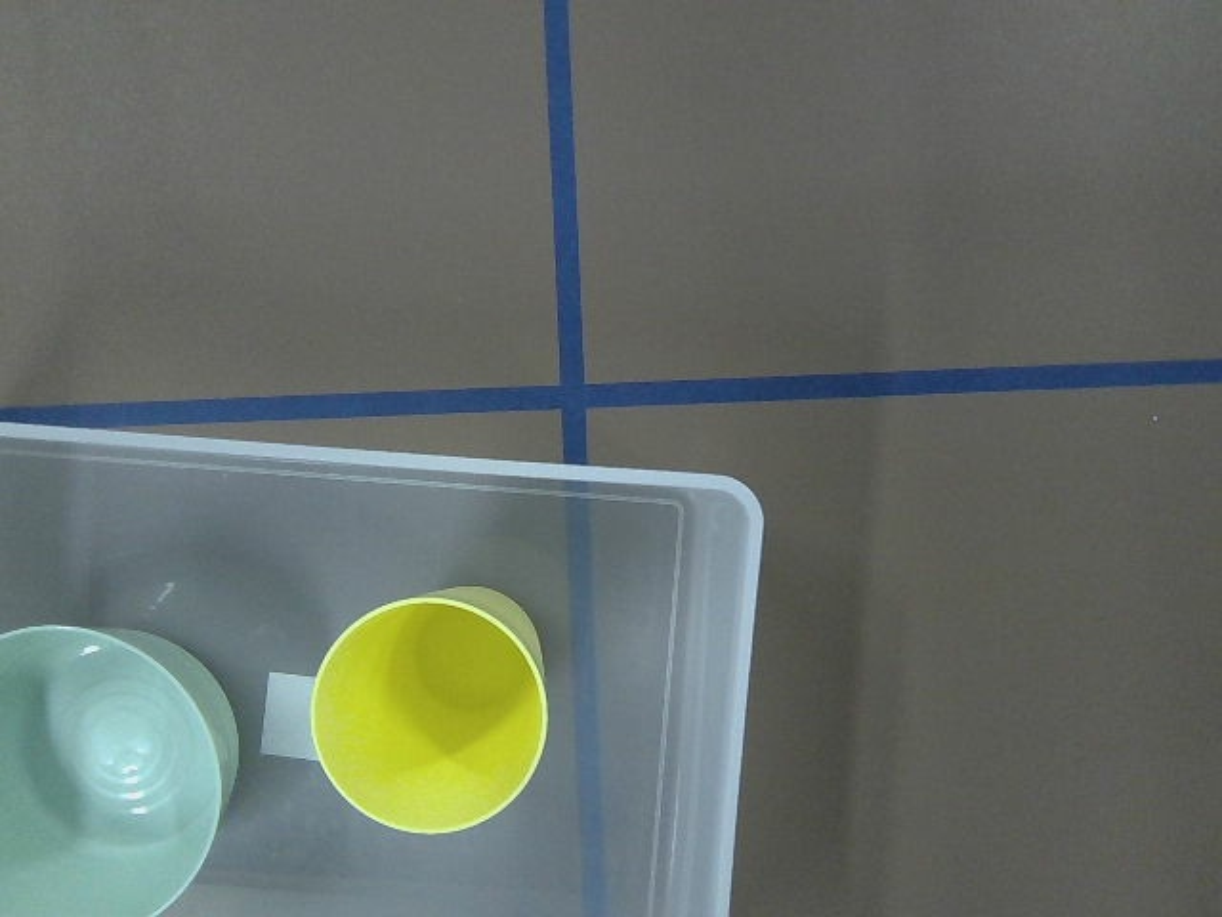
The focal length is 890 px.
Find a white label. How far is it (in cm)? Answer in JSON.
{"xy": [289, 717], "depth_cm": 37.1}
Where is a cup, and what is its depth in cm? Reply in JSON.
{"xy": [428, 713], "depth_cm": 35.4}
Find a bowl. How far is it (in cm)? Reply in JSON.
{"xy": [94, 763], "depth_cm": 37.1}
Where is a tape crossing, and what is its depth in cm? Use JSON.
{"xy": [568, 398], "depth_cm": 36.5}
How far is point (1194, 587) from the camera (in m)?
0.364
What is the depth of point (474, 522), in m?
0.366
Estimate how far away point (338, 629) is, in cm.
37.0
